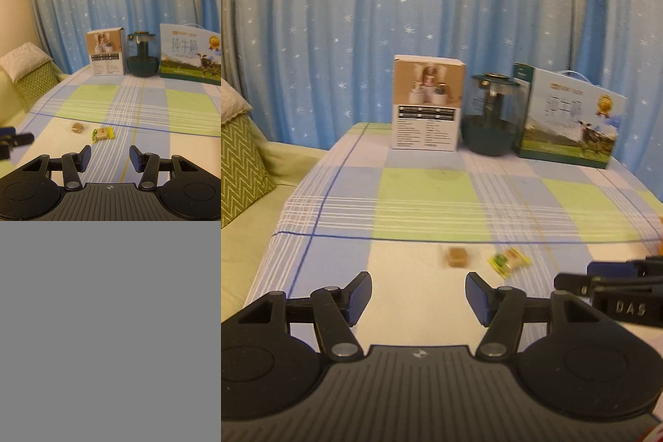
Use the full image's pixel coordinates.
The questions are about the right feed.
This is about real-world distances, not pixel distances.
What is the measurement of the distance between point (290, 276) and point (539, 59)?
29.02 inches

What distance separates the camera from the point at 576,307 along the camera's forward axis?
82 mm

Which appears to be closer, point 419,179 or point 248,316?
point 248,316

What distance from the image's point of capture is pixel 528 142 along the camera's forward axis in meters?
0.51

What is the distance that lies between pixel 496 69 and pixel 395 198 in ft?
2.03

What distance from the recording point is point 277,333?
0.06 m

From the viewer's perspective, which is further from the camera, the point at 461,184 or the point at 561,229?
the point at 461,184

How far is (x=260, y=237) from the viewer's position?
2.250 ft

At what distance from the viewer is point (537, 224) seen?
13.87 inches

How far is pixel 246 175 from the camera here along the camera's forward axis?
2.463 feet

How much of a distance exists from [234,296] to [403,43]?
928 millimetres

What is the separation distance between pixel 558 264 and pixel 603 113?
42.5 centimetres

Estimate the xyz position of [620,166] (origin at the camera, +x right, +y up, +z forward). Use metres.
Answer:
(0.542, 0.157, 0.612)

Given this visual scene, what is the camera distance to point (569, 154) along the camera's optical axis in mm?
534

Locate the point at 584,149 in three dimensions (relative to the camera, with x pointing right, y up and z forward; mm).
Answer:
(347, 169, 527)

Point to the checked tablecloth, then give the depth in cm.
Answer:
(426,190), 38.5 cm

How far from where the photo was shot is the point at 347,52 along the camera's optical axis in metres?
0.70
